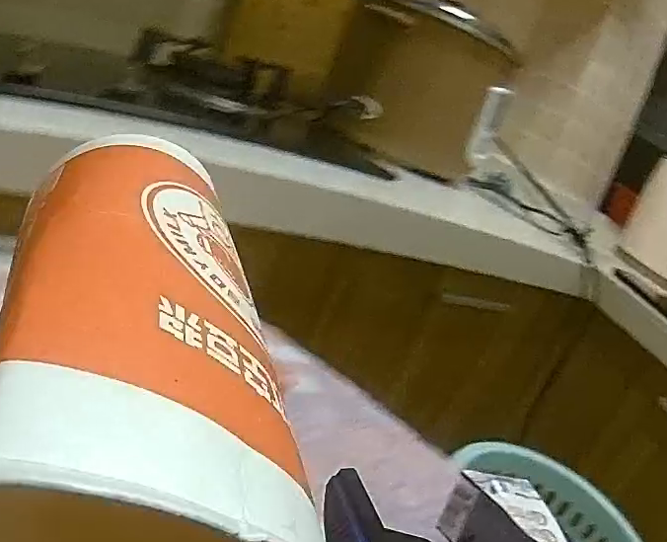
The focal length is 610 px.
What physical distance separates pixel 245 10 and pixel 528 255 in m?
0.600

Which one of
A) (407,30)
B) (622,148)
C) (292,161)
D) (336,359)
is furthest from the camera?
(622,148)

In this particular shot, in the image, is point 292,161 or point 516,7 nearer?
point 292,161

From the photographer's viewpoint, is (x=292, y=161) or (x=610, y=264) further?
(x=610, y=264)

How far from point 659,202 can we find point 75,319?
48.92 inches

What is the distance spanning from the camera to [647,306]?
0.778 metres

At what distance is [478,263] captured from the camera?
27.56 inches

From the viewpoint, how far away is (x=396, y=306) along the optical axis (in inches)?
27.05

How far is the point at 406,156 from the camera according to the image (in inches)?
32.27

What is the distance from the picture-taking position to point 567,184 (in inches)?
54.46

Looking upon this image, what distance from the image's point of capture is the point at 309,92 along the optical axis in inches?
34.64

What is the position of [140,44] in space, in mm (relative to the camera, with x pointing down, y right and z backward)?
(-289, -228, -696)

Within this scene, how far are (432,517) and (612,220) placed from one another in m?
1.287

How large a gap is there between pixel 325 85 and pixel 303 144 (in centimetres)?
26.2

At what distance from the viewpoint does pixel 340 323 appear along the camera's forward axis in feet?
2.152

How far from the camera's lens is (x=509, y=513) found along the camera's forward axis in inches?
10.72

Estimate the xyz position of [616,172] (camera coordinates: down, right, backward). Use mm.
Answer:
(-271, 755, -1470)

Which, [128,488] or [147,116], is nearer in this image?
[128,488]

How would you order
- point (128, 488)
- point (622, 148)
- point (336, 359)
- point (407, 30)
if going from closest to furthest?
point (128, 488) < point (336, 359) < point (407, 30) < point (622, 148)

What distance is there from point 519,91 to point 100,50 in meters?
0.986

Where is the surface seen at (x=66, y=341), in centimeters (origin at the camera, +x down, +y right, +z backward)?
(0.8, -3.2, -6.7)

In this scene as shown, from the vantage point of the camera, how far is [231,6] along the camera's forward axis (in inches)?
38.15

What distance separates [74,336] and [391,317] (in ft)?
2.080
